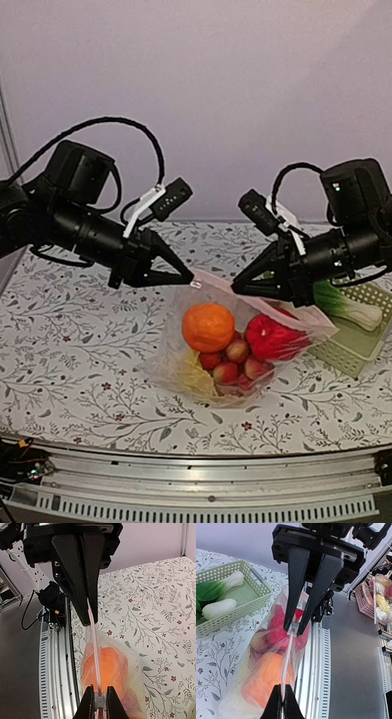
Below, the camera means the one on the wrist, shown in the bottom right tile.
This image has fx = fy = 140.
Relative to the camera, the spot at 241,544 sits at a depth of 60.3 cm.
The spot at 333,661 lies at roughly 50.0 cm from the camera.
The distance of the spot at 241,544 from the spot at 333,661 is about 69.6 cm.
Taking depth into account, the spot at 382,708 and the spot at 353,658 are 29.9 cm apart.
Measured from the camera, the spot at 382,708 is 46.2 cm away.
